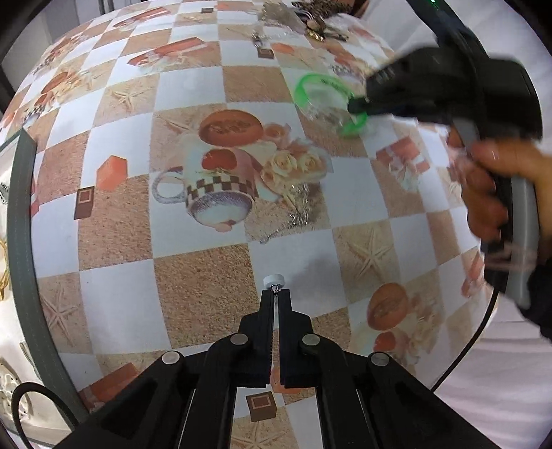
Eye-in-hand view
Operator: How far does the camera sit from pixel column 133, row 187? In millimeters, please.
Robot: 137
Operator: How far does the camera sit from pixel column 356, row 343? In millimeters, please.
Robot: 151
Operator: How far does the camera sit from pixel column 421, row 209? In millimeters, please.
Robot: 208
